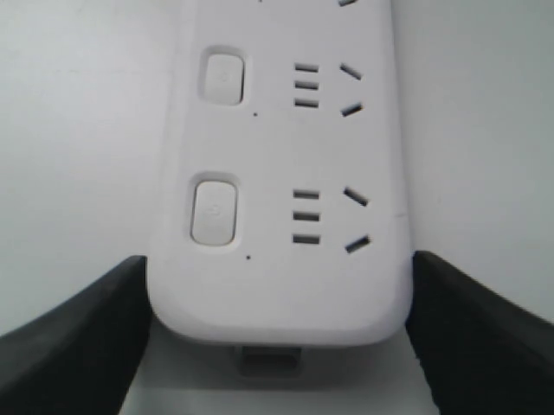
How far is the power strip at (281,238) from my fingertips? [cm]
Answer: 1.9 cm.
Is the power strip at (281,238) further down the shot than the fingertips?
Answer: No.
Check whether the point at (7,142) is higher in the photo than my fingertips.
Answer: Yes.
